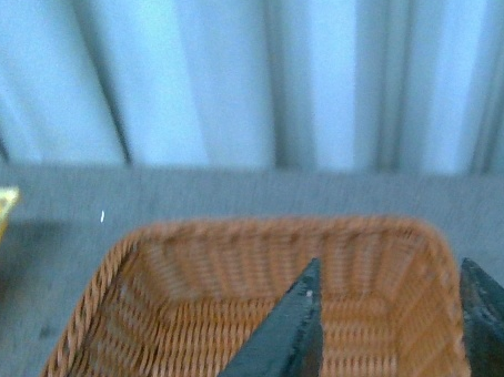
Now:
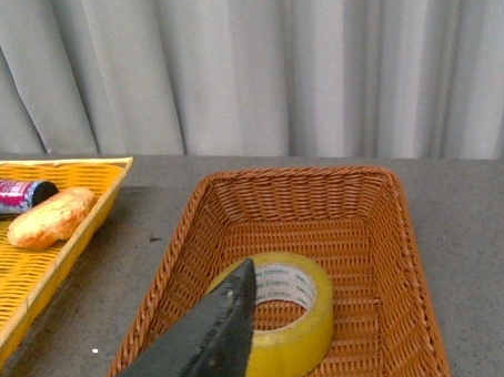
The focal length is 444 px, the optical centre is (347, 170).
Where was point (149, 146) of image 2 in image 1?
[73, 153]
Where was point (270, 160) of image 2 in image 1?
[247, 175]
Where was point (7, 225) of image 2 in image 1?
out of view
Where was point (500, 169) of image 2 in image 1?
out of view
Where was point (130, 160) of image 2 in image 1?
[14, 193]
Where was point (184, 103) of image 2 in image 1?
[119, 93]
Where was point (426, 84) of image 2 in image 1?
[482, 70]
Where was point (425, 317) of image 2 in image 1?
out of view
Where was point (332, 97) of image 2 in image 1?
[337, 87]
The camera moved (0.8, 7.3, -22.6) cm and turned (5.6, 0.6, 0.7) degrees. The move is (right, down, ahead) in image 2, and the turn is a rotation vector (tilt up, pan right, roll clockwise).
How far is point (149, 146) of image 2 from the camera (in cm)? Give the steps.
Same point in image 1: (73, 153)
Lens distortion: small
Corrected for the turn = (73, 153) rotated by (-5.6, -0.6, -0.7) degrees = (66, 200)
Parallax in x = 66 - 149 = -83 px
Pixels from centre = 66 - 347 = -281 px
Depth = (focal length * move right - pixels from centre * move ahead) / parallax = (444 * 0.8 - (-281) * (-22.6)) / (-83) = (355.2 - 6350.6) / (-83) = -5995.4 / (-83) = 72.2 cm
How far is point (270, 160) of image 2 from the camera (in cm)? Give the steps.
Same point in image 1: (247, 175)
Lens distortion: small
Corrected for the turn = (247, 175) rotated by (-5.6, -0.6, -0.7) degrees = (242, 220)
Parallax in y = 220 - 160 = 60 px
Pixels from centre = 220 - 170 = 50 px
Depth = (focal length * move down - pixels from centre * move ahead) / parallax = (444 * 7.3 - 50 * (-22.6)) / 60 = (3241.2 - (-1130)) / 60 = 4371.2 / 60 = 72.9 cm
